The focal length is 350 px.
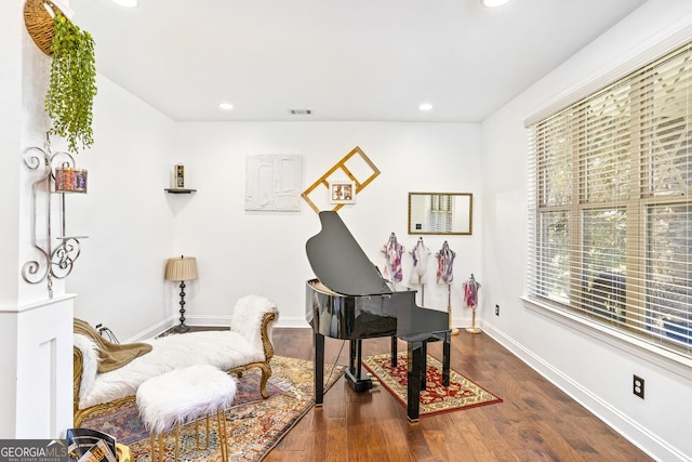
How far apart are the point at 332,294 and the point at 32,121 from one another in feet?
5.62

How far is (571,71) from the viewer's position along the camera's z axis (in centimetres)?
284

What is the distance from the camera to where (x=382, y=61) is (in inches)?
113

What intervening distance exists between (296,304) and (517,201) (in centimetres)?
290

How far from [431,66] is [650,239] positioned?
2.00 m

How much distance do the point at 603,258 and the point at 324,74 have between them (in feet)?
8.70

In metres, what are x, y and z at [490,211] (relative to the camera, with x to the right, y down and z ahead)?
(1.79, -0.24, 4.39)

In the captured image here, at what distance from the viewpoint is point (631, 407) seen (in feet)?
7.30

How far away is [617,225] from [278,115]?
3586 millimetres

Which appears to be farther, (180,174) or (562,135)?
(180,174)

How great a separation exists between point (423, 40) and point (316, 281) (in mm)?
2024

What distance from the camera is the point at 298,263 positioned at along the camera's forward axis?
4.64 meters

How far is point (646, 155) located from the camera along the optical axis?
2.18m

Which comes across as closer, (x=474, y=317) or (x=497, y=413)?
(x=497, y=413)

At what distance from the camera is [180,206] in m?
4.62

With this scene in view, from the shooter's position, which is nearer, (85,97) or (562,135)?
(85,97)

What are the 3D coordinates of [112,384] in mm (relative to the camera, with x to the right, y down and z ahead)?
(-1354, 892, 2061)

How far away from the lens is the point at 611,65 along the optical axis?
7.93 ft

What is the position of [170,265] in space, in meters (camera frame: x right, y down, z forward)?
(-2.16, 0.42, 4.35)

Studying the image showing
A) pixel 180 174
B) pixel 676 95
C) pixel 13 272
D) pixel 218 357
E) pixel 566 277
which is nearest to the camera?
pixel 13 272

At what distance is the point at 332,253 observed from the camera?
2.58 metres

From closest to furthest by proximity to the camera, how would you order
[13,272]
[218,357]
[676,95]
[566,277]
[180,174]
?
1. [13,272]
2. [676,95]
3. [218,357]
4. [566,277]
5. [180,174]

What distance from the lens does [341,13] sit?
2.22 metres
